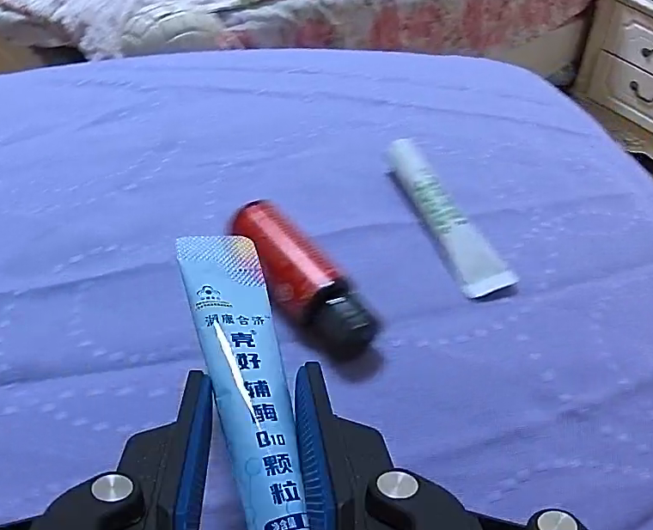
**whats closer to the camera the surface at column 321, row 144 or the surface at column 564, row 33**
the surface at column 321, row 144

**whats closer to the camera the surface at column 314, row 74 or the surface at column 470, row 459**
the surface at column 470, row 459

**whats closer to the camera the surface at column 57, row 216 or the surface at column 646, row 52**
the surface at column 57, row 216

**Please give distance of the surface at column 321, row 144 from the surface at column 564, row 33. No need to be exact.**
1436 millimetres

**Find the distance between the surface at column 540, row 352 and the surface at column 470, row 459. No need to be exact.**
58 millimetres

